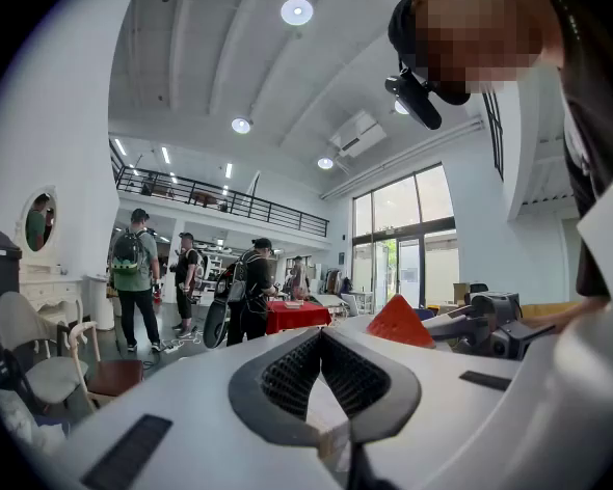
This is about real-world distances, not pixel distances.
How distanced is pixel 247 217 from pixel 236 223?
41.9cm

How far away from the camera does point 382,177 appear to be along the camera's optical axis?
475.1 centimetres

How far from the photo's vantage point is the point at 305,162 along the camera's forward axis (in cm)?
609.4

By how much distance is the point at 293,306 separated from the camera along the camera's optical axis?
181.2 centimetres

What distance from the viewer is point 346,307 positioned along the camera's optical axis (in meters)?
4.31

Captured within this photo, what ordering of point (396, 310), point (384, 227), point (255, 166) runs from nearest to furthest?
1. point (396, 310)
2. point (384, 227)
3. point (255, 166)

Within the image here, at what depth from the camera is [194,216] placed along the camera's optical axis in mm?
4056

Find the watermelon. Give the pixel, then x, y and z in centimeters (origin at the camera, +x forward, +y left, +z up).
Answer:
(399,323), at (15.2, -10.6, -9.1)

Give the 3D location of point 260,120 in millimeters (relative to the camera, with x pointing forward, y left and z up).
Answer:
(4517, 1615, 4199)

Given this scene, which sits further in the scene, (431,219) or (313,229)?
(313,229)

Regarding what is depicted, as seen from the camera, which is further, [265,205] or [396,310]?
[265,205]

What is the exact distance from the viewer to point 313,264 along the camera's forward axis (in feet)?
22.38

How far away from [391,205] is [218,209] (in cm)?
556.1

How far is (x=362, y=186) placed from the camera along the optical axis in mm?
5459

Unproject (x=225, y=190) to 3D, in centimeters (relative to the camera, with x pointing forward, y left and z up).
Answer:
(488.3, 269.3, 182.2)

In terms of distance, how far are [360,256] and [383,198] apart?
215.2cm

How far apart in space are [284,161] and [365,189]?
10.968 feet

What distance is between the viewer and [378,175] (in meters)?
4.85
